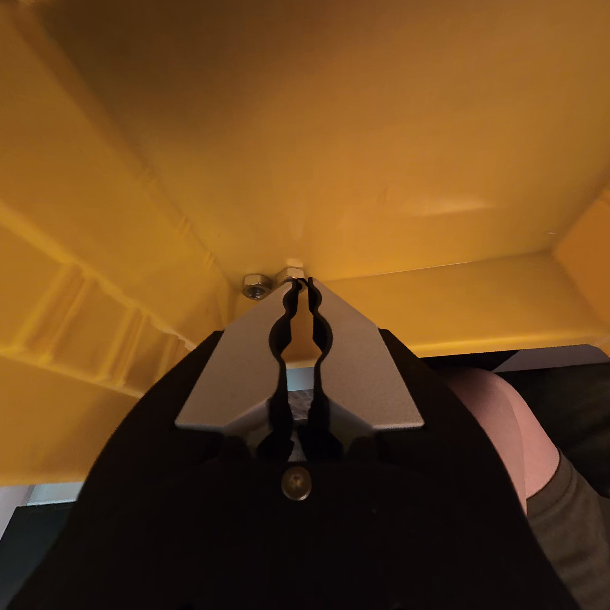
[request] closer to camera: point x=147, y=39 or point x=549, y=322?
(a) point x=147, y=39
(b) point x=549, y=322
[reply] (a) point x=147, y=39
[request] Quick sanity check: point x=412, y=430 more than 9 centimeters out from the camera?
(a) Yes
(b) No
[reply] (b) No
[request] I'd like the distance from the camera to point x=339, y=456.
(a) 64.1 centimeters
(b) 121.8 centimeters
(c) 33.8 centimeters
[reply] (c) 33.8 centimeters
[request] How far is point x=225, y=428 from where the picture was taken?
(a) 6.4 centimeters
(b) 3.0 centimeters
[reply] (a) 6.4 centimeters
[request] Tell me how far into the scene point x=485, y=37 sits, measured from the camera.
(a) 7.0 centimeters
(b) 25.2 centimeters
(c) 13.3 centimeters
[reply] (a) 7.0 centimeters
